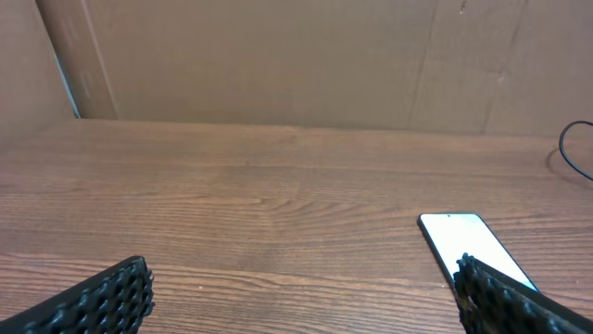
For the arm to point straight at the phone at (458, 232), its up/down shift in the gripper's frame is 0.143m down.
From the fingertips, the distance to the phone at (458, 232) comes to 0.307m.
